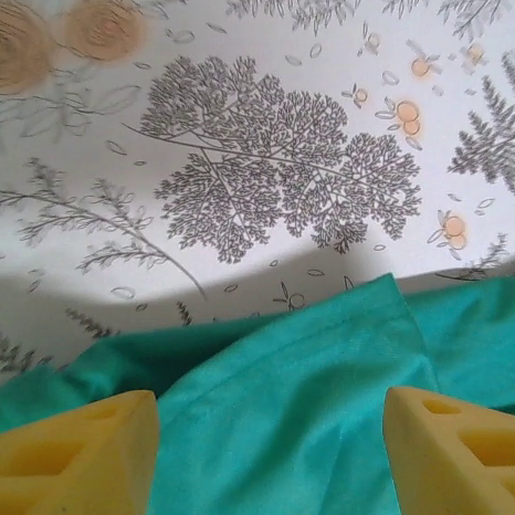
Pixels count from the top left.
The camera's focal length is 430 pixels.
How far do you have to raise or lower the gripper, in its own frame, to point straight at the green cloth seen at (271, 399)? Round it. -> 2 in down
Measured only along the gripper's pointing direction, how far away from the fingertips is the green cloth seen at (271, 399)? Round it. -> 2 in
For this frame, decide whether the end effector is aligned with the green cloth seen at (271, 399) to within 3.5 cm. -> No
